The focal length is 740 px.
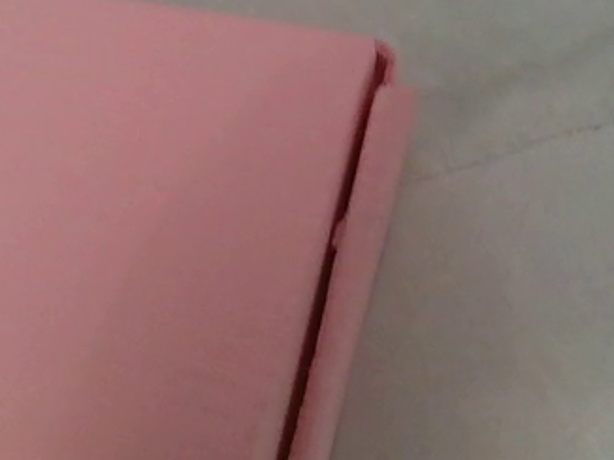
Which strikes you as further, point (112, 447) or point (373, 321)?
point (373, 321)

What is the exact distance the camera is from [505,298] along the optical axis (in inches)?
6.09

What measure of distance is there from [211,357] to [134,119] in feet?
0.137

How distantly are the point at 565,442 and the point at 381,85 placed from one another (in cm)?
8.3

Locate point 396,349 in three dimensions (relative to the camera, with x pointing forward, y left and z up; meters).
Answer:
(0.158, -0.019, -0.026)

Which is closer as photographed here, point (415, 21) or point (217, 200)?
point (217, 200)

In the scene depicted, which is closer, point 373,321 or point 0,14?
point 0,14

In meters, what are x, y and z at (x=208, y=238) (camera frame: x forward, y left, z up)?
(0.114, 0.015, -0.001)

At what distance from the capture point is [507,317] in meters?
0.154

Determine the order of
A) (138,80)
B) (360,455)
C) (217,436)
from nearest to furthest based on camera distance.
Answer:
(217,436)
(138,80)
(360,455)

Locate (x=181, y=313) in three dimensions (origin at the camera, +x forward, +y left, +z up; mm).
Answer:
(110, 19, -13)

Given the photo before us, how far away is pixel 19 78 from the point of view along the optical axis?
0.412 ft

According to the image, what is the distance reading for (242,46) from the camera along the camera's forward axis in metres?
0.124

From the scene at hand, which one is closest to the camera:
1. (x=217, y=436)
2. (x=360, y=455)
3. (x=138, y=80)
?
(x=217, y=436)

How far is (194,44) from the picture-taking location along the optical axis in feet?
0.411

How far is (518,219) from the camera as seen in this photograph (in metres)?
0.156

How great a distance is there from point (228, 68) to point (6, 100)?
38 millimetres

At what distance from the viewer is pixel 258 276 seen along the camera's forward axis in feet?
0.365

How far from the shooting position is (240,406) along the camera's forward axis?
10.5cm

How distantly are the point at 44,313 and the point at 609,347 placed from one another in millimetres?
109

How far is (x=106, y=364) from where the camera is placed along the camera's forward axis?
0.108m

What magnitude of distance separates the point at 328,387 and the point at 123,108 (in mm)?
56
